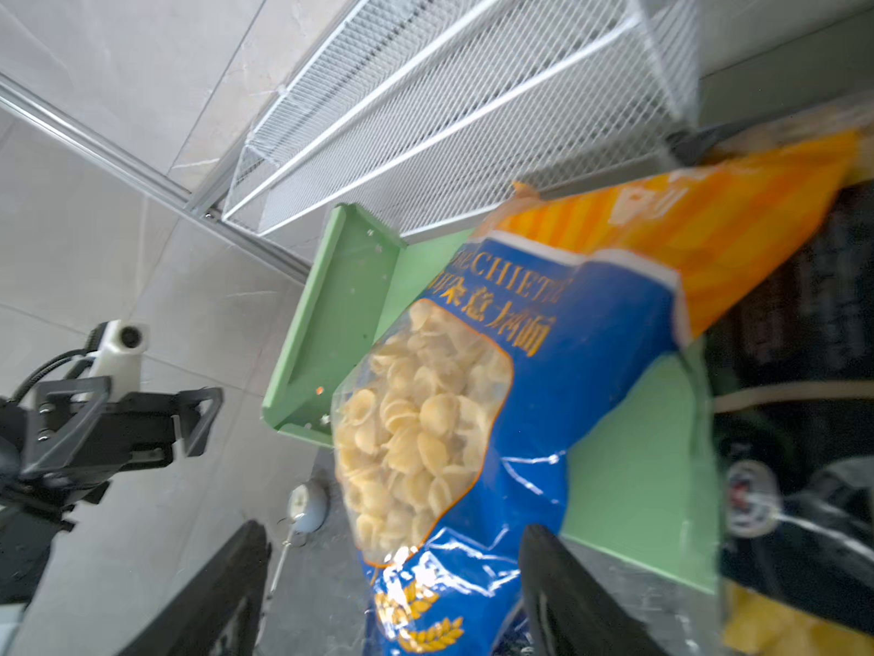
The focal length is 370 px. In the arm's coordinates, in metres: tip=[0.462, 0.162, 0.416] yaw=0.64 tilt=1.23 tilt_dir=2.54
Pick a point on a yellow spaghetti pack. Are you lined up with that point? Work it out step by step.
Yellow spaghetti pack: at (586, 283)
Where the gripper would land if lowered vertically: (501, 557)
Error right in the picture ~ 0.058 m
Error up in the picture ~ 0.075 m
Picture right, in the arm's axes = (cos(yaw), sin(yaw)) = (cos(0.64), sin(0.64)) = (0.802, 0.597)
Picture up, in the arm's axes = (-sin(yaw), cos(yaw)) = (-0.597, 0.802)
Move = error right * picture right + error up * picture up = 0.058 * (0.802, 0.597) + 0.075 * (-0.597, 0.802) = (0.002, 0.095) m
Goal = tip + move = (0.462, 0.162) + (0.002, 0.095) = (0.464, 0.257) m
Length of the move = sqrt(0.002**2 + 0.095**2) = 0.095 m
Lined up (within 0.02 m)? 0.095 >= 0.02, so no
